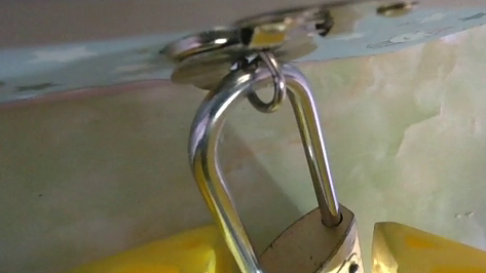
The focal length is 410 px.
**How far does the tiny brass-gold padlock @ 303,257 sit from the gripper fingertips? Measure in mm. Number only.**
9

